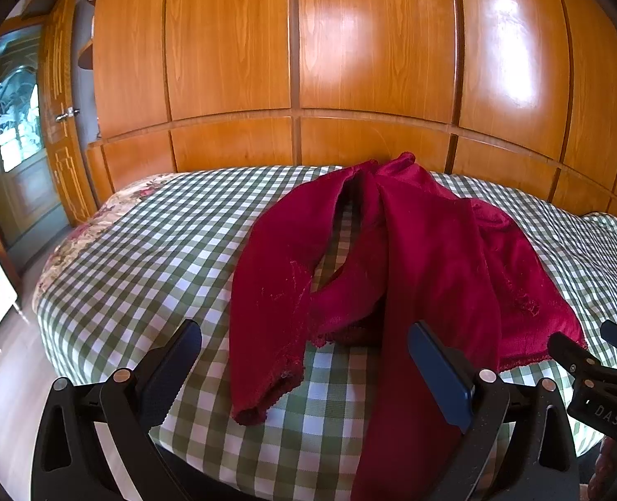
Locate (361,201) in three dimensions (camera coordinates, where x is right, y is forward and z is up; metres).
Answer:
(0.075, 0.352, 0.070)

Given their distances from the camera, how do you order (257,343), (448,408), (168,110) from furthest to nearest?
(168,110) > (257,343) > (448,408)

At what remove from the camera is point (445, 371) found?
7.2 centimetres

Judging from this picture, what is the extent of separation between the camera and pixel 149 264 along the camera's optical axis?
0.294m

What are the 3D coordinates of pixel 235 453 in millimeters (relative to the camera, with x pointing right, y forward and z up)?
(-52, 135, -147)

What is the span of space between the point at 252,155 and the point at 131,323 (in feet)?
1.812

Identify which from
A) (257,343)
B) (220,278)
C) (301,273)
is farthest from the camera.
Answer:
(220,278)

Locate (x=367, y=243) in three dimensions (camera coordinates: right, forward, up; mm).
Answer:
(62, 265, 8)

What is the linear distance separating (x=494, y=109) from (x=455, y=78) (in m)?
0.135

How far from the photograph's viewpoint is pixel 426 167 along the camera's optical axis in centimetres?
58.7

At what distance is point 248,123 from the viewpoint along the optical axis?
59.6 cm

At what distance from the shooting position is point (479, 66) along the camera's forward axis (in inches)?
15.46

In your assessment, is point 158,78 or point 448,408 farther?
point 158,78

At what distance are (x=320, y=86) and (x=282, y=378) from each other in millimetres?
604

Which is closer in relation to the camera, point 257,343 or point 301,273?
point 257,343

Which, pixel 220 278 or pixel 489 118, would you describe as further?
pixel 489 118

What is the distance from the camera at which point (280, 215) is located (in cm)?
34.5

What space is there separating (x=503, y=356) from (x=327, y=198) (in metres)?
0.303

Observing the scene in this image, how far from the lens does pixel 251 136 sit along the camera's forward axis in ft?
2.026

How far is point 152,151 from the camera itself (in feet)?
2.219

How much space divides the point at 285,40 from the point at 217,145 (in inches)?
13.56

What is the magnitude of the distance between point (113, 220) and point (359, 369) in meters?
0.497

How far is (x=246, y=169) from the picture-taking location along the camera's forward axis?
0.578 meters
